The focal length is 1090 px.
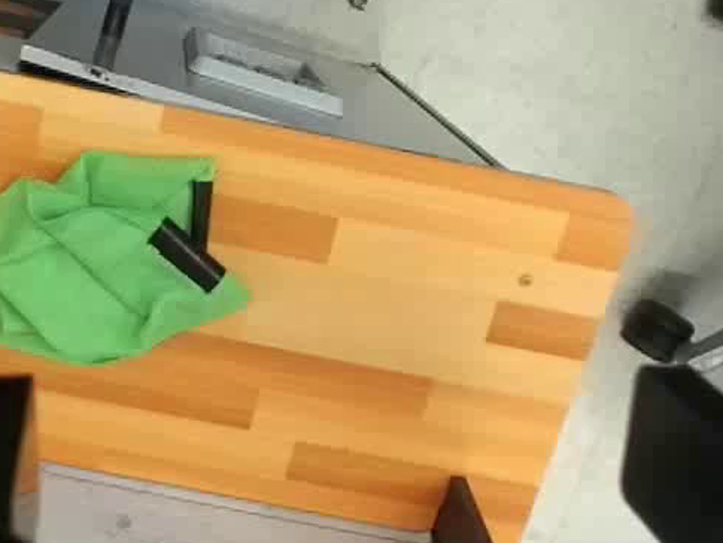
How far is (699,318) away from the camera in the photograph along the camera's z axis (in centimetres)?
132.7

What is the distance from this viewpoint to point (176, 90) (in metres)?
0.647

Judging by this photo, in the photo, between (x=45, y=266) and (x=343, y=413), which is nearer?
(x=45, y=266)

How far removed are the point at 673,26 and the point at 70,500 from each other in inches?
33.15

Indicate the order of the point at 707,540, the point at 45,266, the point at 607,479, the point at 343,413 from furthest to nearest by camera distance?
the point at 607,479, the point at 343,413, the point at 45,266, the point at 707,540

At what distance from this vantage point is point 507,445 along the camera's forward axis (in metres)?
0.707

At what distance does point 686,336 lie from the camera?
127.7 cm

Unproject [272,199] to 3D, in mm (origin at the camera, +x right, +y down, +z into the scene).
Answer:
(-53, -42, 637)

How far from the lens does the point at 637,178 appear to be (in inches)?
49.57

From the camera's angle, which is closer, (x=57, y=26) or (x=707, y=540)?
(x=707, y=540)

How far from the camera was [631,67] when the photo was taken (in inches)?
47.93

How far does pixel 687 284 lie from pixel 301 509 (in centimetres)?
73.5

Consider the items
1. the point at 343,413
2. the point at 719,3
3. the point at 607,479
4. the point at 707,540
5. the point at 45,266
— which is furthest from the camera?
the point at 607,479

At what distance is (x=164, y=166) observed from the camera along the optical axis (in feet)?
2.029

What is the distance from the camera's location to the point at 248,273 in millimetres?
649

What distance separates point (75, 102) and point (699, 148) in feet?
2.712

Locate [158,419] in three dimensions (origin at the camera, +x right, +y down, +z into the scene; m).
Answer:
(-0.126, 0.093, 0.673)

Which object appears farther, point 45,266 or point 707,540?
point 45,266

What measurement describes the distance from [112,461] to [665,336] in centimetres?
76.4

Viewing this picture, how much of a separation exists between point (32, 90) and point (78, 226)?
0.281ft

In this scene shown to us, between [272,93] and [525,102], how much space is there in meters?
0.546

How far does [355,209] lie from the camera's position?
645 mm

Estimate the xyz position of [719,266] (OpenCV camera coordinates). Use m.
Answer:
(0.386, -0.005, 1.309)
